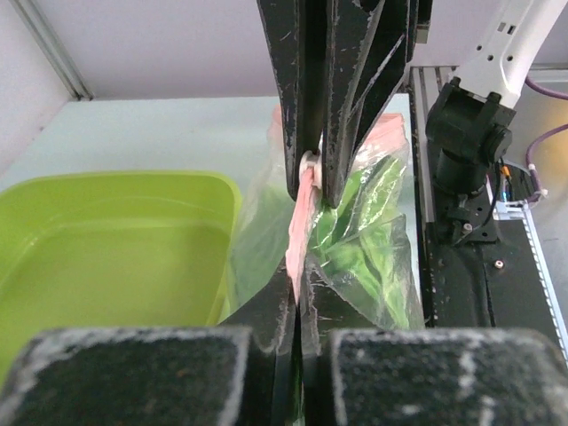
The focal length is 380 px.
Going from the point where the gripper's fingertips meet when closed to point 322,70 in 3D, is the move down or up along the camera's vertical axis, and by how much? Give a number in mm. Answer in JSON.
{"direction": "up", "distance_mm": 75}

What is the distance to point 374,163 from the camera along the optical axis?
0.20m

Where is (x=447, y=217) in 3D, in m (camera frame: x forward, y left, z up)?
(0.464, -0.204, -0.006)

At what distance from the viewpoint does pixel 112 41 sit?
30.83 inches

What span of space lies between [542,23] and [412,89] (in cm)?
34.6

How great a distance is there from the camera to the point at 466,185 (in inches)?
18.40

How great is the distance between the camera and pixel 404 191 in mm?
528

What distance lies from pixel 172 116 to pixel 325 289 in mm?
695

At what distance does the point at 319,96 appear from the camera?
0.494 ft

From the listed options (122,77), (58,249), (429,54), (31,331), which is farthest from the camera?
(122,77)

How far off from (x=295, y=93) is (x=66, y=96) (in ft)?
2.88

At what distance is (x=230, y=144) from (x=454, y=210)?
0.37 meters

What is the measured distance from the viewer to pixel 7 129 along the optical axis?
0.72m

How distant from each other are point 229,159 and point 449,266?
1.216ft

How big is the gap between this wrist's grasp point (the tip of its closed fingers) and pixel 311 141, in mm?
49

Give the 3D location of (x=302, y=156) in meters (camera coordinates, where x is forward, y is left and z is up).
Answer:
(0.155, -0.008, 0.023)

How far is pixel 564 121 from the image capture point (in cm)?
56.3

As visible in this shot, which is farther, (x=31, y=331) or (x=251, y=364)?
(x=31, y=331)

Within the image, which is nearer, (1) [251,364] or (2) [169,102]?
(1) [251,364]

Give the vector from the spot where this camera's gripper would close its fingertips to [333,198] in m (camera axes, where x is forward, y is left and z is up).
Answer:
(0.011, -0.014, 0.025)

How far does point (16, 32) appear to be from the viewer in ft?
2.42

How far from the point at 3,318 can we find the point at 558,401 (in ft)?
1.97

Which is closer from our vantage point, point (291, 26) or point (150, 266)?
point (291, 26)

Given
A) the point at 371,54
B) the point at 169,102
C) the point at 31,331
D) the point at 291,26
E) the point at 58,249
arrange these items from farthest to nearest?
the point at 169,102
the point at 58,249
the point at 31,331
the point at 371,54
the point at 291,26

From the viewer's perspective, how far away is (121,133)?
0.72 metres

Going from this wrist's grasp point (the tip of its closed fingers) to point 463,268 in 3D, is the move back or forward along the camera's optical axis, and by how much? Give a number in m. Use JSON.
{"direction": "forward", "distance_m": 0.281}

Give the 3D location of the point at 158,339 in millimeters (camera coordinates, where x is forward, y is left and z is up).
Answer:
(35, 11, -11)
